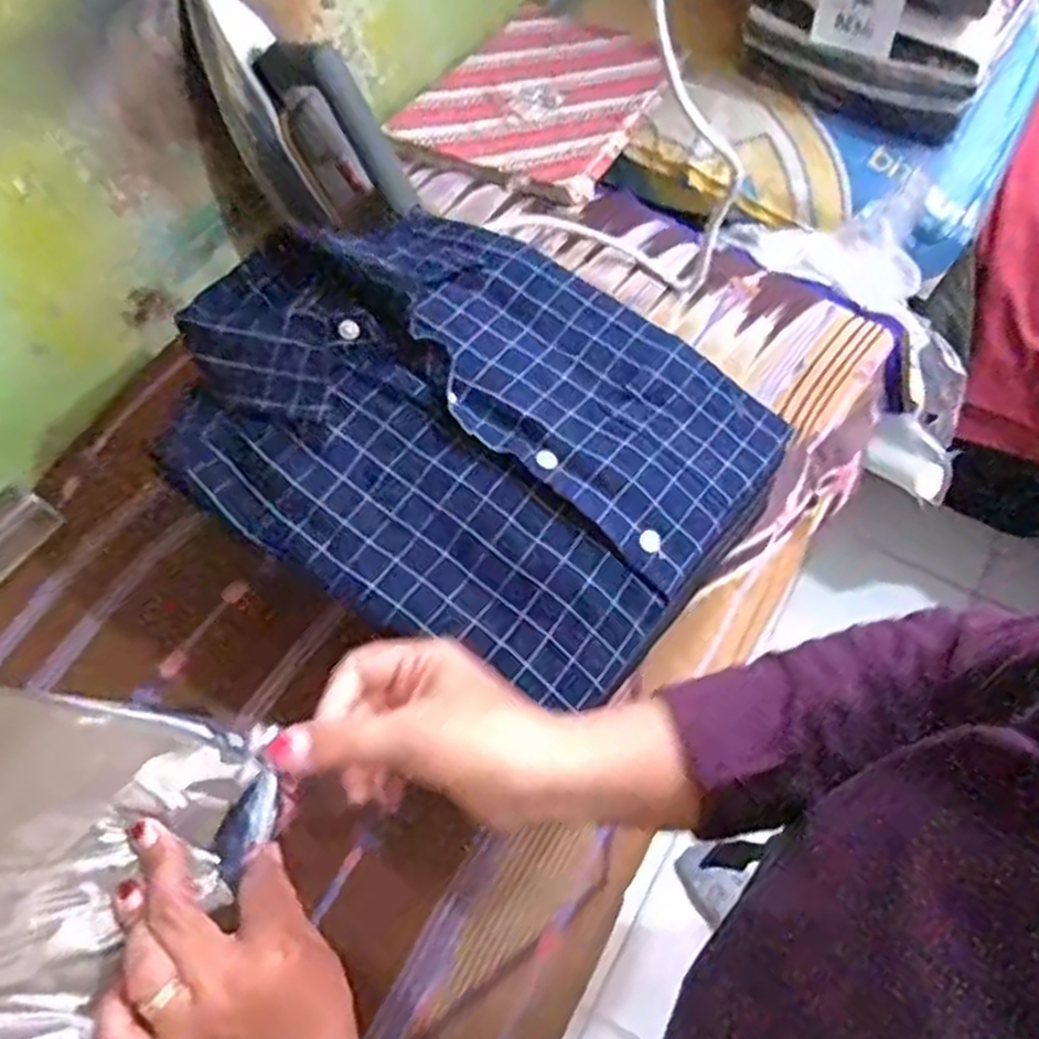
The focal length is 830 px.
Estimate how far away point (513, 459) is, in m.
0.484
